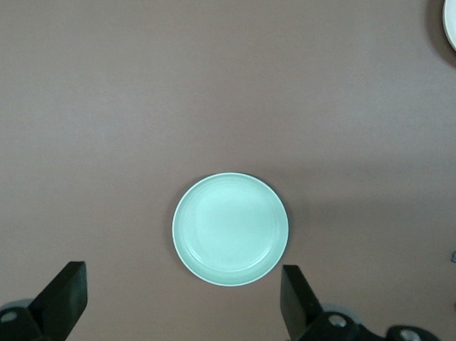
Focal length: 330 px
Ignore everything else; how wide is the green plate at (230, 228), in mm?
201
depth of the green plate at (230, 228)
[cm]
59.1
